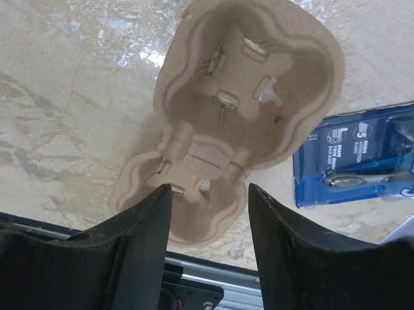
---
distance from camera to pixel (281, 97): 182 millimetres.
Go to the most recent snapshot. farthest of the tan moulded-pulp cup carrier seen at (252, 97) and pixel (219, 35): The tan moulded-pulp cup carrier seen at (252, 97).
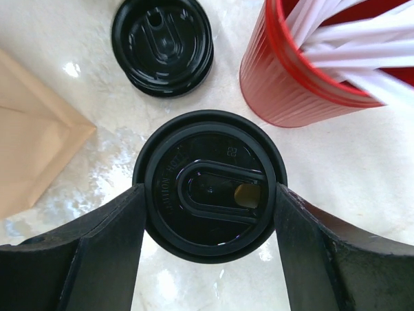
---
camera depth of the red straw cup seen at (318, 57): 176 millimetres.
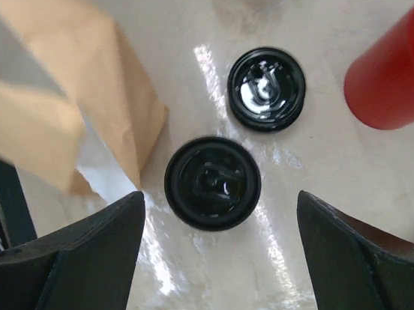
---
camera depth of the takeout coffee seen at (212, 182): 259 millimetres.
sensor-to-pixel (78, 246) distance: 82 millimetres.
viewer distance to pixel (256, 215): 358 millimetres.
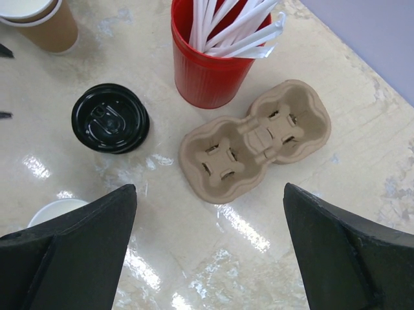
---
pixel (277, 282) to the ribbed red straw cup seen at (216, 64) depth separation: 120 millimetres.
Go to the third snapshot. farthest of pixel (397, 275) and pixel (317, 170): Pixel (317, 170).
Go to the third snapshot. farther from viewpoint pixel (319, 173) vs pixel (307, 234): Pixel (319, 173).
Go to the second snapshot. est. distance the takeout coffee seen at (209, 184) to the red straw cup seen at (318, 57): 111 millimetres.
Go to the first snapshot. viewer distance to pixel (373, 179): 228 millimetres.
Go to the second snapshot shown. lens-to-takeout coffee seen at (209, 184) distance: 152 millimetres.
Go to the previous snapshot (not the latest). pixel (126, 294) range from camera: 121 millimetres.
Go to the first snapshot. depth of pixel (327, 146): 224 millimetres.
